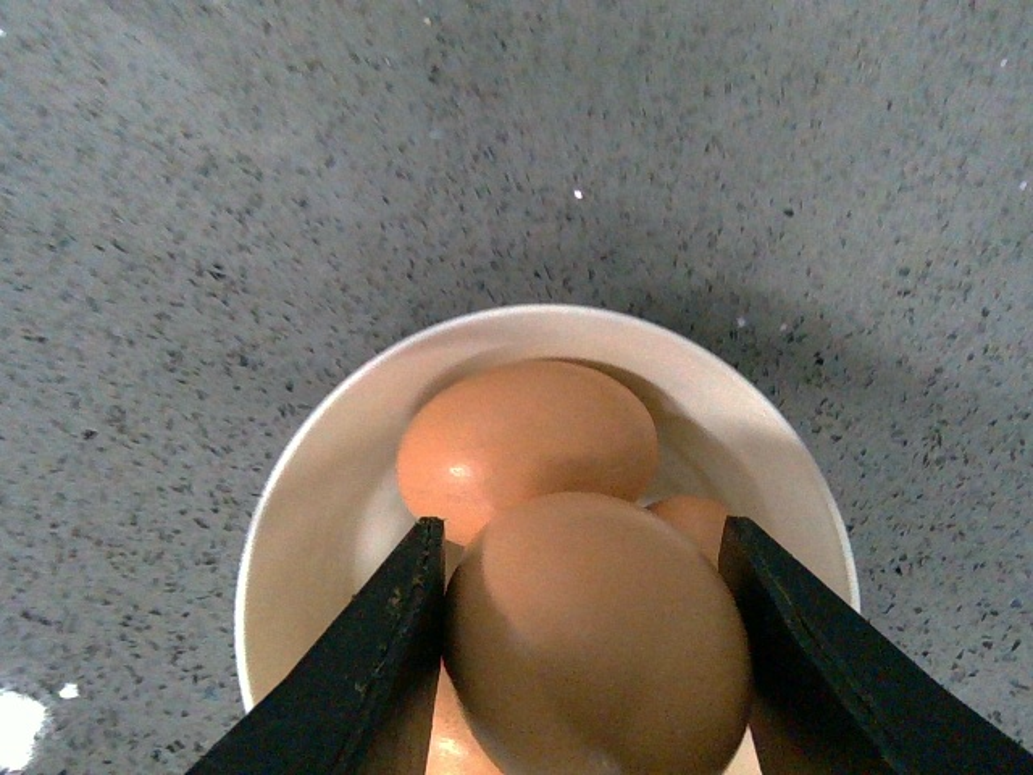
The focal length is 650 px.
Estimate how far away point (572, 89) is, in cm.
18.3
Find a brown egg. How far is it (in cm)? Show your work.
Pixel: (522, 431)
Edges: (398, 477), (646, 411)
Span in pixels = √((646 - 398)² + (477 - 411)²) = 257 px
Physical span ≈ 5.2 cm
Distance from the camera = focal length × physical span / span in pixels = 650 × 5.2 / 257 = 13.2 cm
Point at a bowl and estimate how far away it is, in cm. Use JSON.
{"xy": [331, 515], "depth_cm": 13.5}
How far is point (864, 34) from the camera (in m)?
0.186
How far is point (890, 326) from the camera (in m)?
0.174
